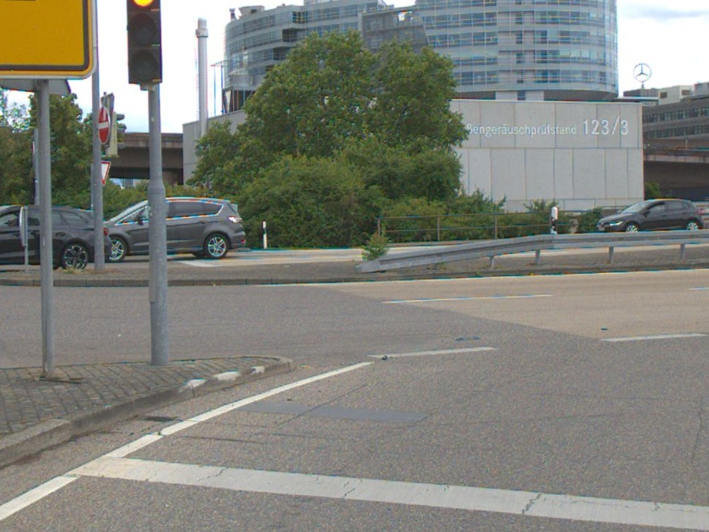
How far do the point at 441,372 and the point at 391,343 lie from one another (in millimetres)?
2499

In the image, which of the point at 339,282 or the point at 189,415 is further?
the point at 339,282

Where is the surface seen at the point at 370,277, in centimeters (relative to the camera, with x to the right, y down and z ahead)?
(31, 21, 2449)

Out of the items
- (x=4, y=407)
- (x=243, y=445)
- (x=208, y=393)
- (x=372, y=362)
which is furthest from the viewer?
(x=372, y=362)

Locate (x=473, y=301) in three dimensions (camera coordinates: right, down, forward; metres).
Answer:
(1.85, 0.53, 19.50)

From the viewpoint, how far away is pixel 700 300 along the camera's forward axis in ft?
63.3

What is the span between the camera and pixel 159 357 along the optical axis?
42.6ft

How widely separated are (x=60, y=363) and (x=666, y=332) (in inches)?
282

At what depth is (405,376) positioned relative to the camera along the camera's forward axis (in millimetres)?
11250

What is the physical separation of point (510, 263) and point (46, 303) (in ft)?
38.6

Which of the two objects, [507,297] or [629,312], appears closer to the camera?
[629,312]

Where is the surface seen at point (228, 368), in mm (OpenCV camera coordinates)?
(-1114, 857, 10942)

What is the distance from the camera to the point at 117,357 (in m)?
12.9

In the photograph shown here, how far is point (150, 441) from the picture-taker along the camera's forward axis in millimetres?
7873

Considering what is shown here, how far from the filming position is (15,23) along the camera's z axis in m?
9.87

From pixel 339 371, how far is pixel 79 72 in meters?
3.58

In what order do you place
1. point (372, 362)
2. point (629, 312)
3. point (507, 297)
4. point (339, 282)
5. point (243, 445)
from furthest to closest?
point (339, 282)
point (507, 297)
point (629, 312)
point (372, 362)
point (243, 445)

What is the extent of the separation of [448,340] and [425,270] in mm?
11363

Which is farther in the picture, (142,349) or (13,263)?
(13,263)

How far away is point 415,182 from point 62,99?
54.6 feet

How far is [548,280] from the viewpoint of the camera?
24.2 meters

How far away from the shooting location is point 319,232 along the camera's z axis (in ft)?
169

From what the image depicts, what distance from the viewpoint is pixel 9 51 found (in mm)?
9881
